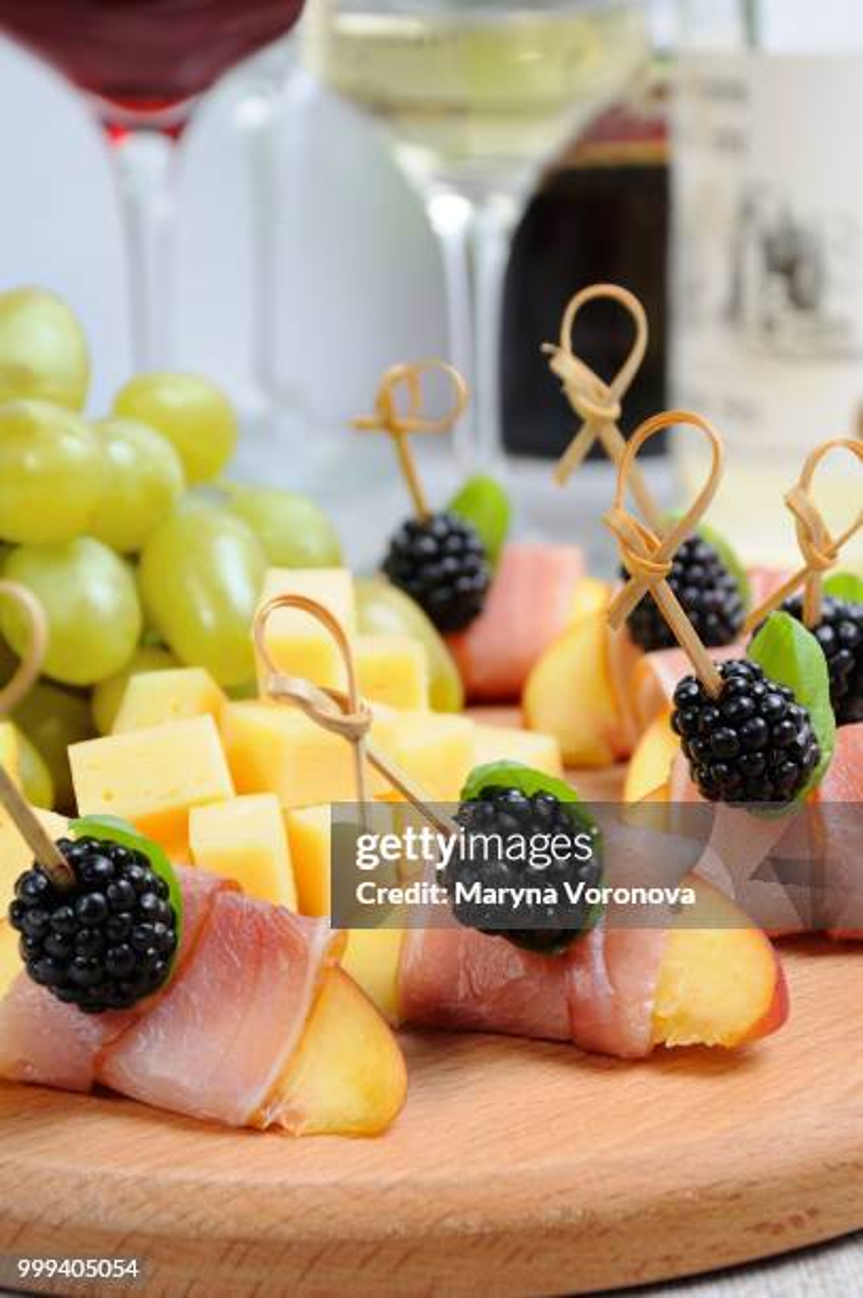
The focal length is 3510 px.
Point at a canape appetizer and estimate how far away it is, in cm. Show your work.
Position in the image: (473, 556)
Endpoints: (393, 370), (524, 679)
Span in the image = sqrt((524 - 393)^2 + (679 - 370)^2) = 336 px
Actual span: about 6.5 cm
Depth = focal length * actual span / span in the image = 3510 * 6.5 / 336 = 67.9 cm
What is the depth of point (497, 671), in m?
0.681
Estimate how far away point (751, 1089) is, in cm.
50.3
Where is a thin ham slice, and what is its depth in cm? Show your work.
Position in the image: (537, 987)
Endpoints: (401, 978), (652, 995)
Span in the image = sqrt((652 - 401)^2 + (995 - 978)^2) = 252 px
Actual span: about 3.7 cm
Depth = focal length * actual span / span in the image = 3510 * 3.7 / 252 = 51.5 cm
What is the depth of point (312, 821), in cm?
55.0
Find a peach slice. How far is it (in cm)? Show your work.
Position in the image: (688, 985)
Endpoints: (344, 963), (785, 985)
Span in the image = sqrt((785 - 344)^2 + (985 - 963)^2) = 442 px
Actual span: about 6.4 cm
Depth = focal length * actual span / span in the image = 3510 * 6.4 / 442 = 50.8 cm
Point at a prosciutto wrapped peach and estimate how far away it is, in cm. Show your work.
Position in the image: (588, 983)
Endpoints: (346, 966), (783, 983)
Span in the image = sqrt((783 - 346)^2 + (983 - 966)^2) = 437 px
Actual span: about 6.4 cm
Depth = focal length * actual span / span in the image = 3510 * 6.4 / 437 = 51.4 cm
